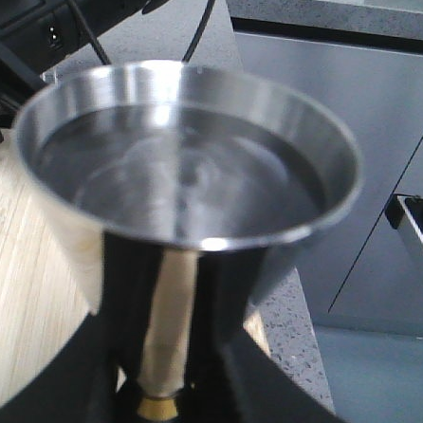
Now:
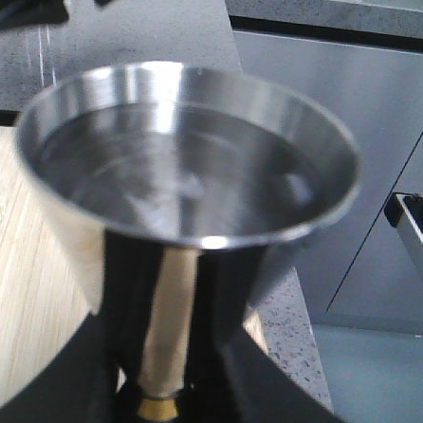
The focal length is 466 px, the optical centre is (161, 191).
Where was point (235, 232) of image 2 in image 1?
[235, 234]
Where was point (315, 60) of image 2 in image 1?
[316, 61]
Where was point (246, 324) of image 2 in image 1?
[247, 325]
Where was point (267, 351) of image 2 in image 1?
[269, 352]
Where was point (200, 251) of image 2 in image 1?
[200, 253]
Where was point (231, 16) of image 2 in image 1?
[233, 18]
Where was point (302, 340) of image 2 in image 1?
[303, 341]
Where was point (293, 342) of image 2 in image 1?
[295, 344]
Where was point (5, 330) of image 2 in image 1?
[7, 330]
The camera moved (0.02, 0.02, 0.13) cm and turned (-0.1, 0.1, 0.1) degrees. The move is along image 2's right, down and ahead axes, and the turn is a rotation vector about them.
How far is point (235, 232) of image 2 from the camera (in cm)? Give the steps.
Same point in image 1: (235, 234)
Lens distortion: small
Corrected for the turn = (235, 234) rotated by (0.1, -0.1, -0.1) degrees = (234, 233)
Shift in x = 234 - 235 = -1 px, too small to triangulate
Depth ≈ 8.9 cm
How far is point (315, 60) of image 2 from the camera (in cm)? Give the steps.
Same point in image 1: (316, 61)
Lens distortion: small
Corrected for the turn = (316, 61) rotated by (0.1, -0.1, -0.1) degrees = (315, 60)
Shift in x = 315 - 315 = 0 px, too small to triangulate
Depth ≈ 74.8 cm
